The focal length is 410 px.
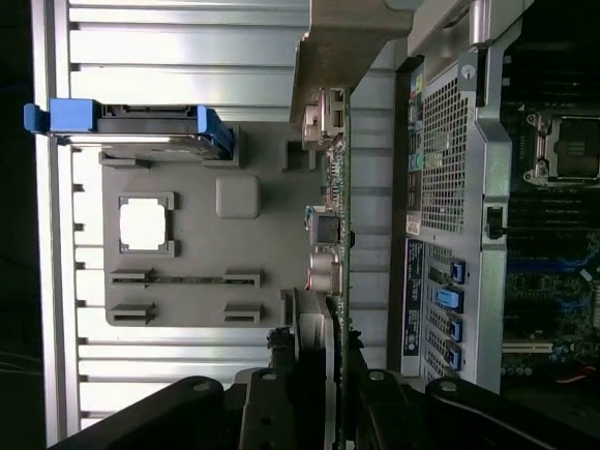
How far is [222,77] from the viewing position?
1.332ft

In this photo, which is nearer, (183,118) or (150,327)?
(183,118)

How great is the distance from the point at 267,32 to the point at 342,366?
371 millimetres

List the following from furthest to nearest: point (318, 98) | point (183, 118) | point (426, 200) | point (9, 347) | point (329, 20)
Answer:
1. point (9, 347)
2. point (426, 200)
3. point (183, 118)
4. point (318, 98)
5. point (329, 20)

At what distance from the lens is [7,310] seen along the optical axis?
1222 millimetres

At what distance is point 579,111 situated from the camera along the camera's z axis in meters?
0.399

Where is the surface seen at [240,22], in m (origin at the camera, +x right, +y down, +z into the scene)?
(-0.059, -0.201, 0.403)

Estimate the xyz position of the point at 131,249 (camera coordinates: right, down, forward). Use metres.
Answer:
(-0.164, 0.024, 0.394)

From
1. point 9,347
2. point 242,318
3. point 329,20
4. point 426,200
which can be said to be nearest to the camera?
point 329,20

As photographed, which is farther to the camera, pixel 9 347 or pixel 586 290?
pixel 9 347

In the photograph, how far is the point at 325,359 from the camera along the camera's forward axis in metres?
0.122

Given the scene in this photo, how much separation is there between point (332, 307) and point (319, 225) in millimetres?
29

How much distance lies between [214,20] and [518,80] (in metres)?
0.302

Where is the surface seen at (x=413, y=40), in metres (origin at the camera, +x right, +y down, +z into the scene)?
(0.095, -0.154, 0.343)

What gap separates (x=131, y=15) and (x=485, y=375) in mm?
441

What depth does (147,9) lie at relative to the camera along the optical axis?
0.400 metres

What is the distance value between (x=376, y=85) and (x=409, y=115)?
0.049 meters

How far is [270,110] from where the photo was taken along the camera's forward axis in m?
0.409

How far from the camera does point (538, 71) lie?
39.4 centimetres

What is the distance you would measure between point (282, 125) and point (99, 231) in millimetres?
216

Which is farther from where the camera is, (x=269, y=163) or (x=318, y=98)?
(x=269, y=163)

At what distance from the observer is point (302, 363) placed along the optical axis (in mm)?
122

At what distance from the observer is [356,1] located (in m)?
0.096
